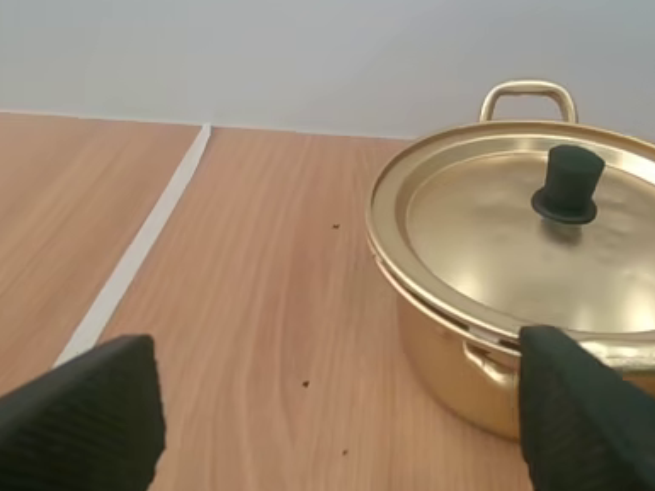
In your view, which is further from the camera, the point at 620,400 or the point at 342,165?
the point at 342,165

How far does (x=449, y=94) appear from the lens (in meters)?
0.47

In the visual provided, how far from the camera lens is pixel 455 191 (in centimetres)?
29.8

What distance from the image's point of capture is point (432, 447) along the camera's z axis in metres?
0.27

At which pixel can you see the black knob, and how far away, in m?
[565, 186], 0.263 m

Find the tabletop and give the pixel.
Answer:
(254, 304)

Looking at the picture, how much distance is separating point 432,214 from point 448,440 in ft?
0.31

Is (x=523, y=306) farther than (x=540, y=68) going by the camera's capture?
No

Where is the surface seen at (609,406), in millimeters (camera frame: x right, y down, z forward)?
(36, 21, 82)

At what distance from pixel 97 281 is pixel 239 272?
0.238 feet

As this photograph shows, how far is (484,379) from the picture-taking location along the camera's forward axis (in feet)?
0.80

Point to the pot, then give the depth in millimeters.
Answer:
(446,354), 251 millimeters

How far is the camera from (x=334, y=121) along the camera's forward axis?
19.56 inches

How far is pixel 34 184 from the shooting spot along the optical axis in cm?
45.0

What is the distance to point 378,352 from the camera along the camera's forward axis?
31.8cm

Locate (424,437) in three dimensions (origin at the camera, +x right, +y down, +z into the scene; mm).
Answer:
(41, 80, 277)

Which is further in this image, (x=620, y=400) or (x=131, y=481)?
(x=131, y=481)

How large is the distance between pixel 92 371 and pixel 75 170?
0.39m

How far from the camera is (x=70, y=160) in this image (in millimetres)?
476

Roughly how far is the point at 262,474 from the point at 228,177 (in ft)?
0.78
